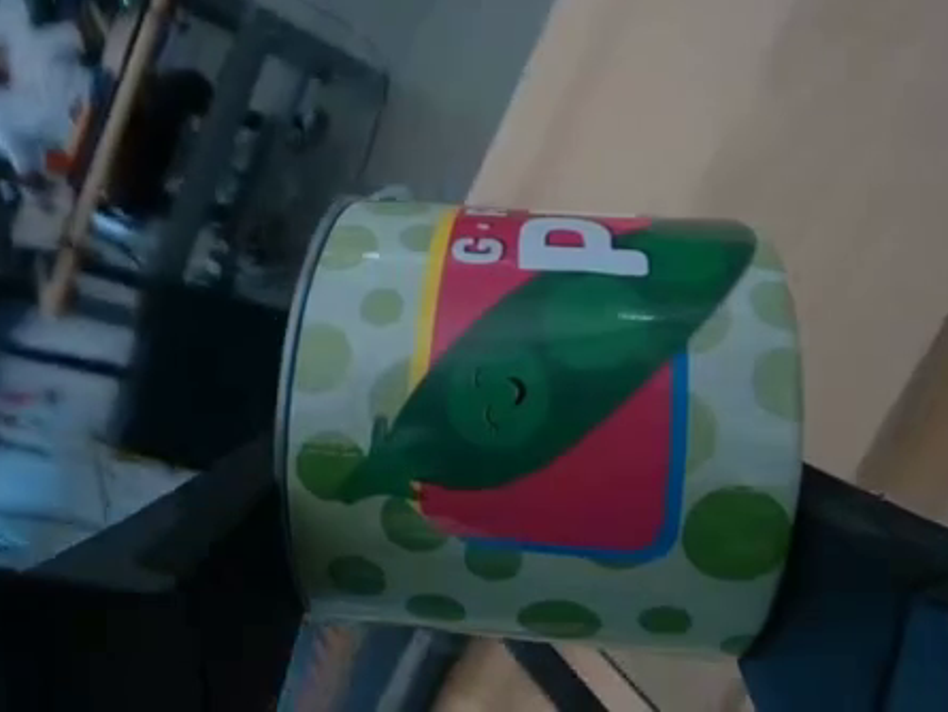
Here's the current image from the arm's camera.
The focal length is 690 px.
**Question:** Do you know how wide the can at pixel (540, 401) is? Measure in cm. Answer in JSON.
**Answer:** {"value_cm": 5.7}

